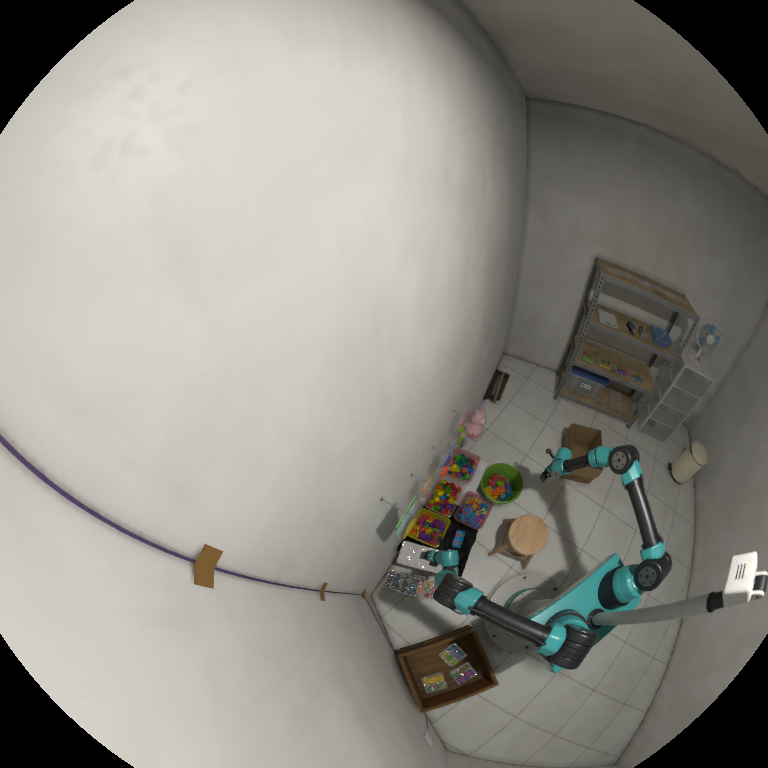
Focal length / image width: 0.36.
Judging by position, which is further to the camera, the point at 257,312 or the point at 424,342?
the point at 424,342

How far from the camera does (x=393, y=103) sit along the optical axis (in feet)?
0.90

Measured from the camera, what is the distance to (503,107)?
68.7 cm

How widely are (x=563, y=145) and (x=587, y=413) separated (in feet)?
7.55

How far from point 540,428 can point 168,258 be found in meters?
2.51

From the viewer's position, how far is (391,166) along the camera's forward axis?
1.124 ft

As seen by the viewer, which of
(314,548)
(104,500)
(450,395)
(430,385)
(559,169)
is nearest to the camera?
(104,500)

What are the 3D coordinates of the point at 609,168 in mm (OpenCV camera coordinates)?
(1601, -1530, 1045)

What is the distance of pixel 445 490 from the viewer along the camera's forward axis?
156.6cm

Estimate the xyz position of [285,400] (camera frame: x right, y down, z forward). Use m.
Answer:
(-0.128, 0.021, 0.343)

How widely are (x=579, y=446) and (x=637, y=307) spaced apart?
131.4cm

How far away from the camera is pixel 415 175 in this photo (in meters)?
0.40

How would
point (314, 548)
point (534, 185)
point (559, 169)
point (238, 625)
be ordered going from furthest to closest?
point (534, 185) → point (559, 169) → point (314, 548) → point (238, 625)

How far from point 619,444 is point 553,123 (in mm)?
2684

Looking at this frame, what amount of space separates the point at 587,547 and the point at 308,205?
2.31 m

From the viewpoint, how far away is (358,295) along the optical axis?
1.316 ft

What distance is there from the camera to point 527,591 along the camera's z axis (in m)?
1.16

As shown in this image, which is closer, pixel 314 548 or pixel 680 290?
pixel 314 548

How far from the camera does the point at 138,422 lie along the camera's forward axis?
177 millimetres

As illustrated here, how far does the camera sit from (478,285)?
39.67 inches

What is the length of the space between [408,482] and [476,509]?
70.7 centimetres

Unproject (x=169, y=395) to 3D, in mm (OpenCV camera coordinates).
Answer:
(-198, 11, 201)

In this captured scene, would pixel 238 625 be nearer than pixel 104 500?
No
